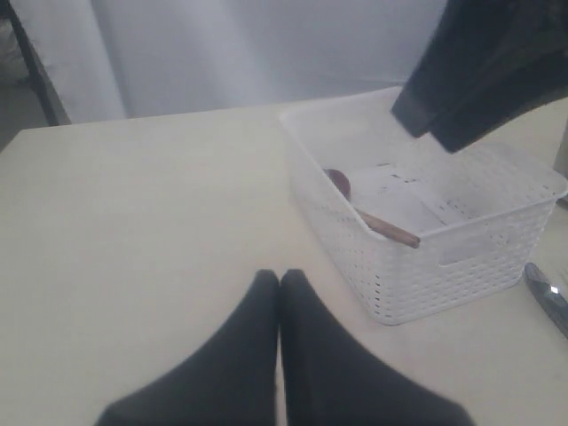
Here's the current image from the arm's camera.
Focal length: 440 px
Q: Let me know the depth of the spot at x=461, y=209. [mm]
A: Estimated at 425 millimetres.
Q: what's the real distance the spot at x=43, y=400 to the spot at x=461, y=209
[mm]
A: About 378 millimetres.
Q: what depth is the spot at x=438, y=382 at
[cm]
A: Its depth is about 28.5 centimetres.
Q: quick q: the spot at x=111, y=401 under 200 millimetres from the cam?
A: No
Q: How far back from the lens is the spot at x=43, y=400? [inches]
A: 11.6 inches from the camera.
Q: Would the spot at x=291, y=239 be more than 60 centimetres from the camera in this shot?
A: No
